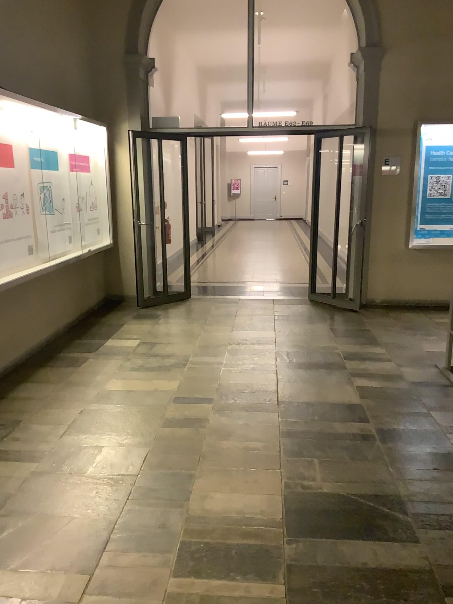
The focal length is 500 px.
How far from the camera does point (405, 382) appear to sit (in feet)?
12.7

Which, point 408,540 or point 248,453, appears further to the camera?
point 248,453

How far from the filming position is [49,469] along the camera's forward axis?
107 inches

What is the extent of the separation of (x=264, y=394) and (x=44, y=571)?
6.55 feet

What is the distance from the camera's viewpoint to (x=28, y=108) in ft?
13.7

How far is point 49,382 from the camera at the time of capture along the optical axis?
3.94 m

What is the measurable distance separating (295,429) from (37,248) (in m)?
2.80

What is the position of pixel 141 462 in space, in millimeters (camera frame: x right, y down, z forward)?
(-466, 927, 2781)

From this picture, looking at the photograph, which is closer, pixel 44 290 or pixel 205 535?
pixel 205 535

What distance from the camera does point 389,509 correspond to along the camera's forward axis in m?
2.36

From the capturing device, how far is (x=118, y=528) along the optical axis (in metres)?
2.24

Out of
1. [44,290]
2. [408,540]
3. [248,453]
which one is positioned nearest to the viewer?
[408,540]

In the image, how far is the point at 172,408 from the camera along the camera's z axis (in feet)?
11.4

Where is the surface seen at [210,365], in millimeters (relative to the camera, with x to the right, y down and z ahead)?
(-132, 597, 4254)

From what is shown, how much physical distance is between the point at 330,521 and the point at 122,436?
1.36m

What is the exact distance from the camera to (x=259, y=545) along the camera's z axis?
2129mm

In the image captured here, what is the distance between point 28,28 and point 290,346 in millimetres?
3606

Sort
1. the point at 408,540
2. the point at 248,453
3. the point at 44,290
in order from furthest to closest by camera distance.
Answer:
1. the point at 44,290
2. the point at 248,453
3. the point at 408,540

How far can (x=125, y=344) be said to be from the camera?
4.80m

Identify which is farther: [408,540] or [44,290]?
[44,290]

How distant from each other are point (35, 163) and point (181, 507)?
10.7ft

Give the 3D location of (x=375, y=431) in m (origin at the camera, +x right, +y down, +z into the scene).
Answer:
(0.92, 0.84, 3.10)

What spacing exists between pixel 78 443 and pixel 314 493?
1.41m
